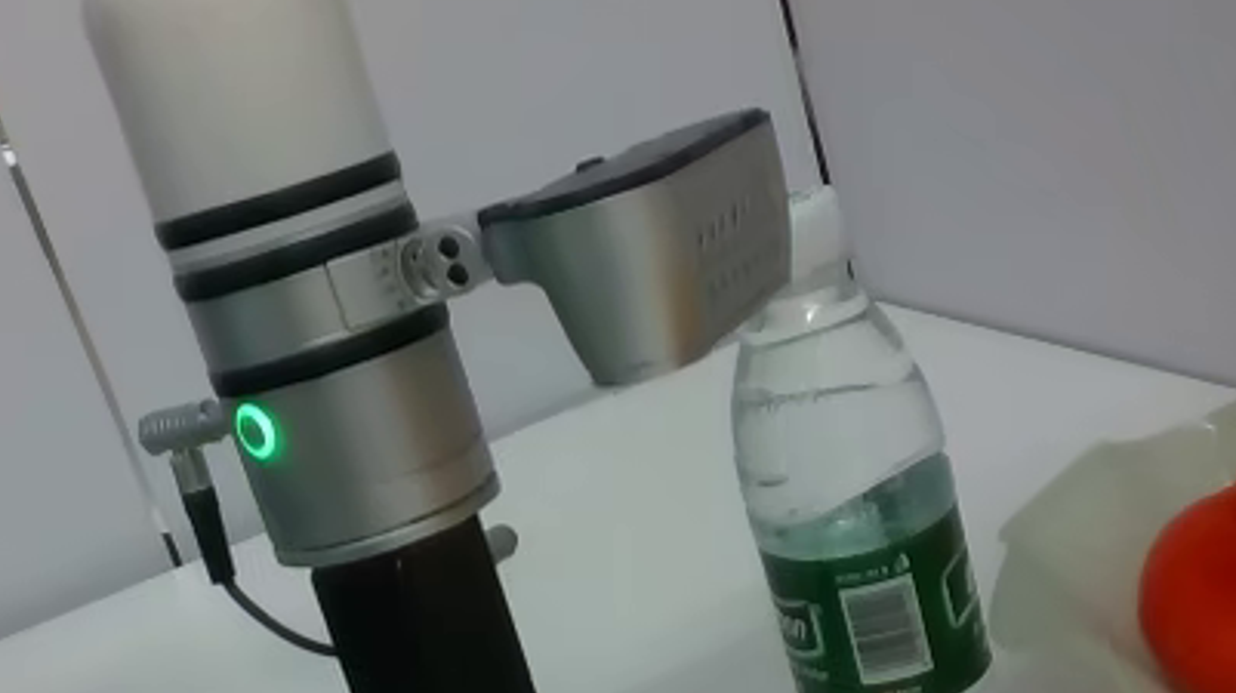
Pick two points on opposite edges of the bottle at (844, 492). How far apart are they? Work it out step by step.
Real span ≈ 5.9 cm
Opposite edges: (750, 514), (952, 469)
Apparent span = √((952 − 750)² + (514 − 469)²) = 207 px
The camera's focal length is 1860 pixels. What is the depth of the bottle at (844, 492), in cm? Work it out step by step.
Distance from the camera = focal length × real span ÷ apparent span = 1860 × 5.9 ÷ 207 = 53.0 cm
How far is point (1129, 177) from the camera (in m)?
0.782
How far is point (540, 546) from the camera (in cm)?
84.1
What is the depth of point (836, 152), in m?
1.007
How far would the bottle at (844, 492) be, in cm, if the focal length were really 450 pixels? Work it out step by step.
Distance from the camera = focal length × real span ÷ apparent span = 450 × 5.9 ÷ 207 = 12.8 cm
